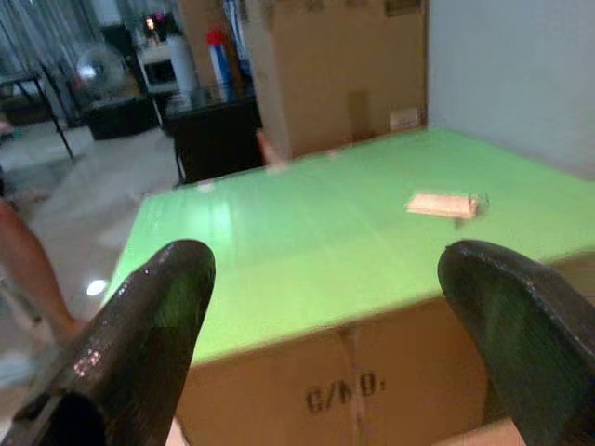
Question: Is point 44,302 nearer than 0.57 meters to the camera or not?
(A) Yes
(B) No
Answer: B

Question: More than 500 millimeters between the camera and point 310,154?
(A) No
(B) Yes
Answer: B

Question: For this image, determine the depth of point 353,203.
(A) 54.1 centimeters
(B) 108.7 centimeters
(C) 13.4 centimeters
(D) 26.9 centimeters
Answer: A

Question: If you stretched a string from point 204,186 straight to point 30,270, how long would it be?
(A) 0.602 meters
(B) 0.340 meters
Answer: A

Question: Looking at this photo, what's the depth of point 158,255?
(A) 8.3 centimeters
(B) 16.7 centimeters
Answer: A

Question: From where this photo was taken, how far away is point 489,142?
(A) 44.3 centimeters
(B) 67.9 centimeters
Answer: B

